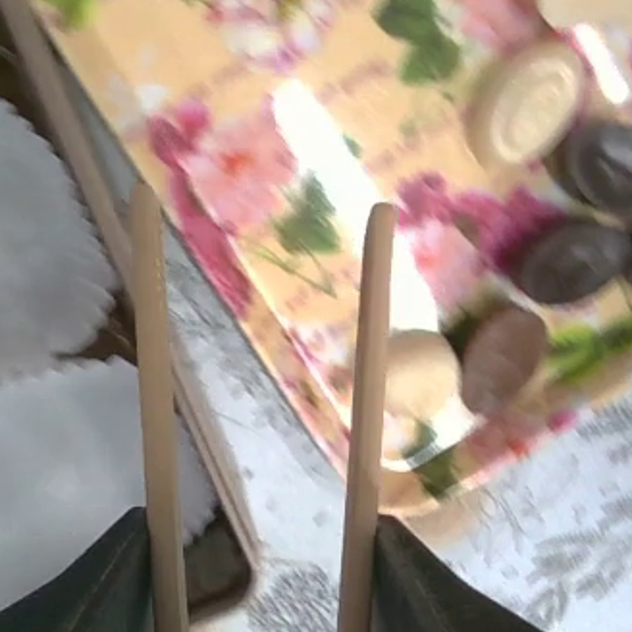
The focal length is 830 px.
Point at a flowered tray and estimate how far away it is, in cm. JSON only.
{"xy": [278, 66], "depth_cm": 23.5}
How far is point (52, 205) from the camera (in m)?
0.236
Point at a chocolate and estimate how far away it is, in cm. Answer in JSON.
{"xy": [579, 257], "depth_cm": 25.0}
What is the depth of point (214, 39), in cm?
23.1
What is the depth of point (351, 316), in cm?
26.5
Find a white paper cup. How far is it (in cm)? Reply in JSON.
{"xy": [18, 451], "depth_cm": 26.3}
